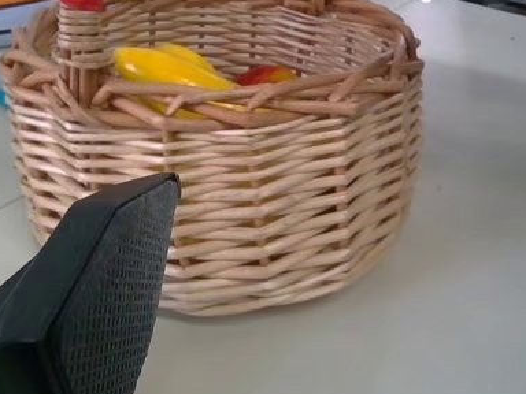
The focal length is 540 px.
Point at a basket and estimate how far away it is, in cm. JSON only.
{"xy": [295, 168], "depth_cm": 20.0}
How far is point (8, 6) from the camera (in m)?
0.385
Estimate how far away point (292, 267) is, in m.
0.218
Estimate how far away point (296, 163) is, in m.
0.199
